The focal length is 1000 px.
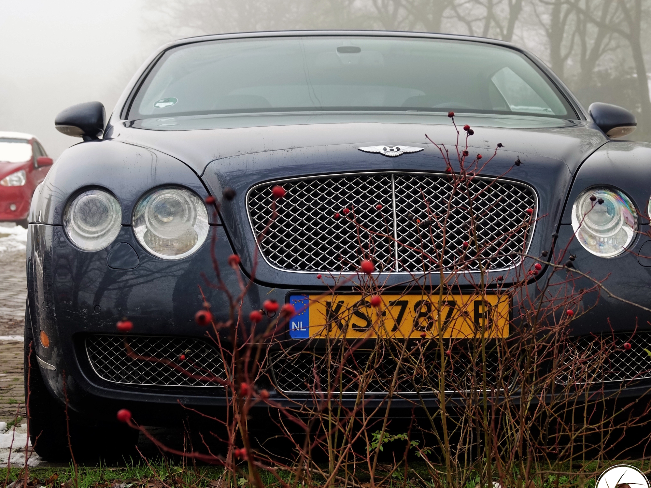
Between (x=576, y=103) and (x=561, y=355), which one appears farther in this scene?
(x=576, y=103)

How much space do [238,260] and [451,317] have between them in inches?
44.8

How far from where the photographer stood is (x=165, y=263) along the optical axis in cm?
285

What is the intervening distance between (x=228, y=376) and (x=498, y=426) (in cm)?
66

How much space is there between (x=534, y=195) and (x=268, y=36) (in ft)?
6.91

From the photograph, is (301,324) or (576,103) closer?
(301,324)

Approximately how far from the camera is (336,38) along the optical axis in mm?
4641

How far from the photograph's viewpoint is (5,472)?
300 centimetres

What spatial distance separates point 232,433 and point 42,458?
1.41 meters

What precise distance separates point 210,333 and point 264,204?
40 centimetres

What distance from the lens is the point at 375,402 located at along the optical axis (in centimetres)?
277

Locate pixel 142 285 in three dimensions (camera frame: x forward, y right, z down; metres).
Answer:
(2.84, -0.52, 0.12)

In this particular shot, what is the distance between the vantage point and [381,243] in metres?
2.84

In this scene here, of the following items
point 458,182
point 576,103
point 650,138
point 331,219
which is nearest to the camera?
point 458,182

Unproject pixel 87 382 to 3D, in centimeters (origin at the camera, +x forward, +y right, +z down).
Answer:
(292, -69, 40)

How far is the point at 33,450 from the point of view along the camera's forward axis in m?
3.24

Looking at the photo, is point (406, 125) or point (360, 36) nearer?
point (406, 125)

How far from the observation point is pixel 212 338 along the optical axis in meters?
2.81

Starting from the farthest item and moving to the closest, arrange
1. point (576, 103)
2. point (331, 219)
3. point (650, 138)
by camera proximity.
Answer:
1. point (650, 138)
2. point (576, 103)
3. point (331, 219)

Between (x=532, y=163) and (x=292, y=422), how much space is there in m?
1.05

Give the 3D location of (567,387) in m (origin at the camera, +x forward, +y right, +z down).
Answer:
(2.31, 0.56, 0.34)

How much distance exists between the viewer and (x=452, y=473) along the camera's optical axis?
214 cm

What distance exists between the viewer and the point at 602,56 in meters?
39.4
